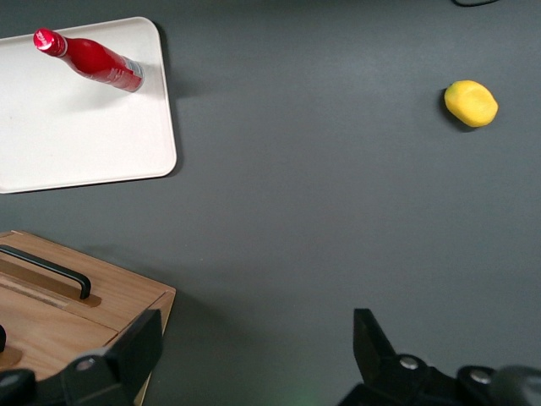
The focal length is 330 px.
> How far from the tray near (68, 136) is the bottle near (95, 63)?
My estimate is 8.3 inches.
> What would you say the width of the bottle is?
It measures about 2.0 inches.
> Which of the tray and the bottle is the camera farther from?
Farther: the tray
